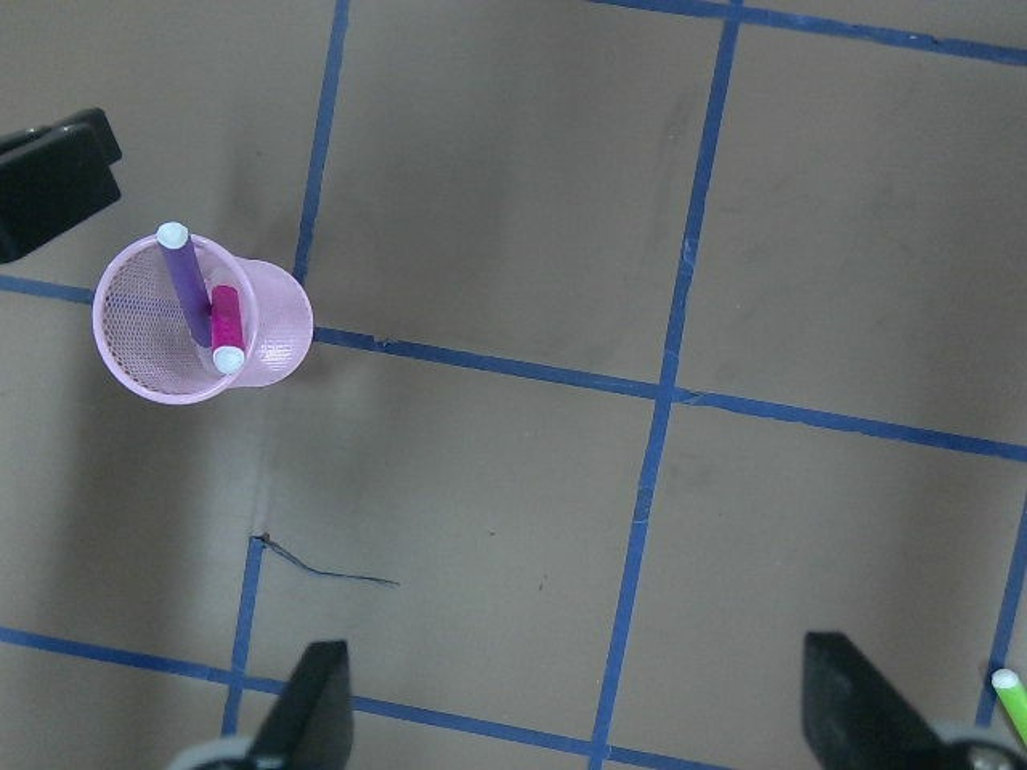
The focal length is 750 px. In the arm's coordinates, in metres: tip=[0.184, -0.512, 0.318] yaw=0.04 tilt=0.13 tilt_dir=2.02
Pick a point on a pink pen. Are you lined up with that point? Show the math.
Pink pen: at (227, 320)
Going straight down, the gripper lands at: (565, 479)
Offset right in the picture ≈ -0.178 m
Offset up in the picture ≈ 0.099 m
Picture right, in the arm's axes = (cos(yaw), sin(yaw)) = (cos(0.04), sin(0.04)) = (0.999, 0.040)
Picture up, in the arm's axes = (-sin(yaw), cos(yaw)) = (-0.040, 0.999)
Move = offset right · picture right + offset up · picture up = -0.178 · (0.999, 0.040) + 0.099 · (-0.040, 0.999) = (-0.182, 0.092) m
Goal = tip + move = (0.184, -0.512) + (-0.182, 0.092) = (0.002, -0.420) m
Distance to move = √((-0.182)² + 0.092²) = 0.204 m
Lined up (within 0.02 m)? 0.204 ≥ 0.02, so no
